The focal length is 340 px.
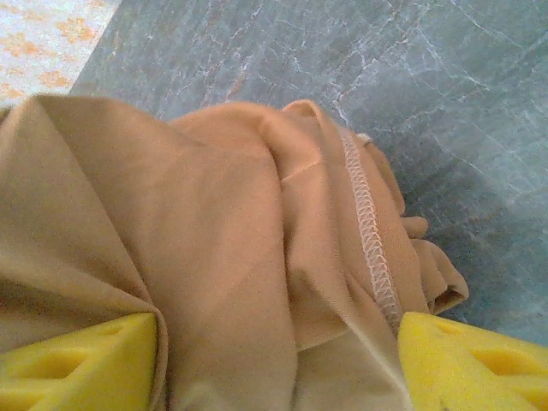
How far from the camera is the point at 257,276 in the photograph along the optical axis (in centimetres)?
10.2

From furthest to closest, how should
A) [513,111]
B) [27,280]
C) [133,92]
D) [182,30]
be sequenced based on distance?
[133,92] > [182,30] > [513,111] > [27,280]

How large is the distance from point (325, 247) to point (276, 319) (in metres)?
0.026

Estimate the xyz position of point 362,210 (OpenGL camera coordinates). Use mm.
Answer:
(30, -3, -118)

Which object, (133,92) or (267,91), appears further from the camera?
(133,92)

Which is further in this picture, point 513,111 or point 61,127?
point 513,111

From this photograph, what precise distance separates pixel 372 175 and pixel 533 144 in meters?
0.106

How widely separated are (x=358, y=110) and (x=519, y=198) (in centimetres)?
11.2

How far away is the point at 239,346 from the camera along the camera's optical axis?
0.309 feet

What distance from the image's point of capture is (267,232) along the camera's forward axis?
108 millimetres

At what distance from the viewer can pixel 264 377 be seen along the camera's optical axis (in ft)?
0.314

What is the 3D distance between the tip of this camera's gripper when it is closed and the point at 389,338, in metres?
0.034

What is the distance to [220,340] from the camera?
0.094 m

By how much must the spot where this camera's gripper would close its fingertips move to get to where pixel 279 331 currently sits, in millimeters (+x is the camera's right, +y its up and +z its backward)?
(0, -2, -4)

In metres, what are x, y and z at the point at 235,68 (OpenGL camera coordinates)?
(-0.040, 0.129, -0.321)

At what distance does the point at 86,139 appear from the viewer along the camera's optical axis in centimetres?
9.6

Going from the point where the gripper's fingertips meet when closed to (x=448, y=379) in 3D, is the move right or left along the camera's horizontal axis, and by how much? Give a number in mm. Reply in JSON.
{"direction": "right", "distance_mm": 35}

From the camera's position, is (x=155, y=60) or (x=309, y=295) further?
(x=155, y=60)

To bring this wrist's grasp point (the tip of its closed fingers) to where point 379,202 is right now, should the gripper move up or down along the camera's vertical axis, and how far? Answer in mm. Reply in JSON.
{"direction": "up", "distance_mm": 35}

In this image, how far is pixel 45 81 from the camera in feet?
2.018

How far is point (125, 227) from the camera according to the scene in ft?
0.322

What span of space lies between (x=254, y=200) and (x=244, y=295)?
0.031 meters

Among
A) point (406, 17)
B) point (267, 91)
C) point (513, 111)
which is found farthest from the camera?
point (267, 91)

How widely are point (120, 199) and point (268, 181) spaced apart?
0.156 feet

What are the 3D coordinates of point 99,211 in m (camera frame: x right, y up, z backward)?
(-0.048, -0.002, -0.089)

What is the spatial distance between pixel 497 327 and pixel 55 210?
21.2 cm

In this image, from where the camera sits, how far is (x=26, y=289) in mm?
75
